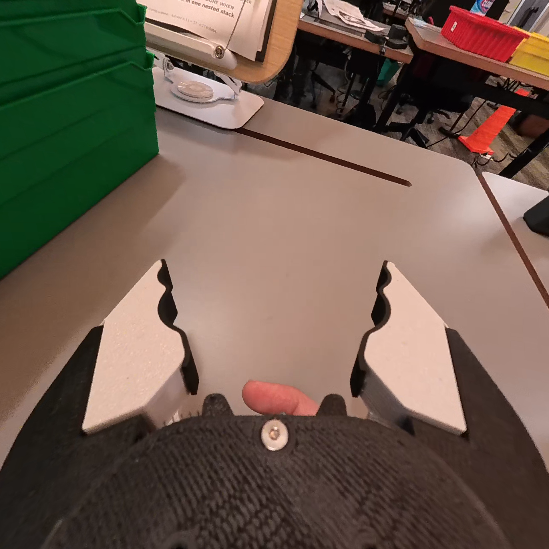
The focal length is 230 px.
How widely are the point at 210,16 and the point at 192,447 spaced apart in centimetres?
39.8

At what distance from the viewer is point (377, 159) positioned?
0.422 m

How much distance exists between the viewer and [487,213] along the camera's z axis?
38.4 cm

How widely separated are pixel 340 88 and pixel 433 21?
3.893ft

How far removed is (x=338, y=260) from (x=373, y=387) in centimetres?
20.7

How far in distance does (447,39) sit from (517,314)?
5.793ft

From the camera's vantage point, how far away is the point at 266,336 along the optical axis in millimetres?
198

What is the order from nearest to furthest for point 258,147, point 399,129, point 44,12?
point 44,12
point 258,147
point 399,129

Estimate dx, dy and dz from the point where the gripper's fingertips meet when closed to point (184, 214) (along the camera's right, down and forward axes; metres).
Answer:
(-0.101, -0.053, 0.106)

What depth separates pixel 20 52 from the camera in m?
0.141

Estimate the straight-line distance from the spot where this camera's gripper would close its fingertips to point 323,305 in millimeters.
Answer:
98

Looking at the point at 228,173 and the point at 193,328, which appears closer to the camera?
the point at 193,328

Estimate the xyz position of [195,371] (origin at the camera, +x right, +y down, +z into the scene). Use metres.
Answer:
(-0.027, 0.032, 0.077)

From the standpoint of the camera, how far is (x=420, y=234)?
1.046 feet

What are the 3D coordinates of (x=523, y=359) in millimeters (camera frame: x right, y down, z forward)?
(253, 87, 234)

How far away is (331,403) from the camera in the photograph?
0.192 feet

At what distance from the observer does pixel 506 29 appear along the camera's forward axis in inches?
40.78

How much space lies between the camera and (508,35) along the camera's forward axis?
1.066 metres

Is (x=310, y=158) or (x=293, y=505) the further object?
(x=310, y=158)

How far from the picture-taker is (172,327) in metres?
0.085

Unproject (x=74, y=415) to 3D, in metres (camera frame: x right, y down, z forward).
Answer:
(-0.049, 0.034, 0.056)

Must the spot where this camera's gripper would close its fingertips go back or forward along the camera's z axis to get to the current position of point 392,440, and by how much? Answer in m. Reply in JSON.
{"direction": "back", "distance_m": 0.104}

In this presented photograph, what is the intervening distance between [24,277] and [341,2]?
215.9 cm

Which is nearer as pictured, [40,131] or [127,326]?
[127,326]

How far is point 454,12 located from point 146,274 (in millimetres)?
2023

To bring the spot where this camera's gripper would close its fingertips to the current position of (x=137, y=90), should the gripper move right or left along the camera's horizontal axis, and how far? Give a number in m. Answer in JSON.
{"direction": "left", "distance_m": 0.138}

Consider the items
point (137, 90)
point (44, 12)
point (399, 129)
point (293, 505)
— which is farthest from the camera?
point (399, 129)
